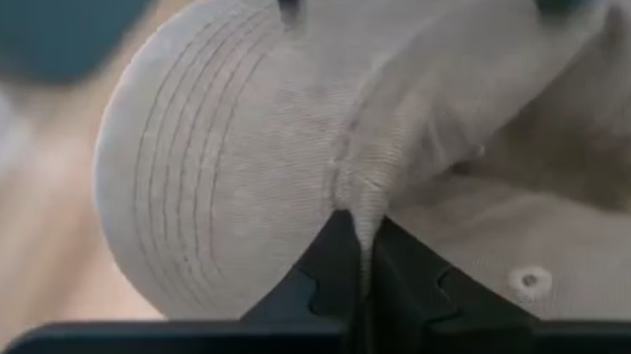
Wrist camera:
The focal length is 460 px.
- Estimate the distance between the camera and pixel (117, 145).
a) 0.042m b) 0.073m c) 0.126m d) 0.024m
- c
- Estimate the distance between the camera and pixel (390, 270).
a) 0.077m b) 0.036m
- a
- Estimate the distance between the camera and pixel (10, 150).
a) 0.347m b) 0.646m
- a
- Estimate the distance between the camera and pixel (349, 199).
a) 0.198m b) 0.101m
- b
- Estimate the distance between the camera and pixel (236, 47).
a) 0.125m b) 0.240m
- a
- Estimate the distance between the camera and pixel (295, 287).
a) 0.047m b) 0.069m
- b
